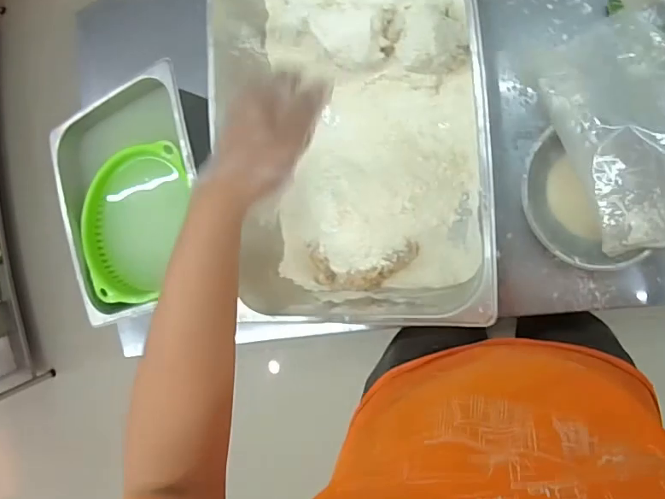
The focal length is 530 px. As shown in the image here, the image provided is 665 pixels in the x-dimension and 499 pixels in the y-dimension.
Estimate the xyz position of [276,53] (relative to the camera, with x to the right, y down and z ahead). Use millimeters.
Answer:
(-82, -285, 716)

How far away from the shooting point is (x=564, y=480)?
0.25 meters

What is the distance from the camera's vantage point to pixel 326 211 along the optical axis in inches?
26.04

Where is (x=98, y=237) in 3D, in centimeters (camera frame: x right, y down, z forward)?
(-37.1, -3.3, 77.8)

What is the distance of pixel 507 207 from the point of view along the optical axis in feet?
2.19

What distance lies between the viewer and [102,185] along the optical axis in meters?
0.74

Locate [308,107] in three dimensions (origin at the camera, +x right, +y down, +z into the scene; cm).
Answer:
(-2.2, -12.6, 45.0)

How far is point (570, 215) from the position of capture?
60.8 cm

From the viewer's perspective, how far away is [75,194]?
0.76 meters

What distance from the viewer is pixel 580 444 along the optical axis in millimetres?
296

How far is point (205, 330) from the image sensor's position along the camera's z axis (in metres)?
0.40

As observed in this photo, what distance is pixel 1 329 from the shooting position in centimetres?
215.0
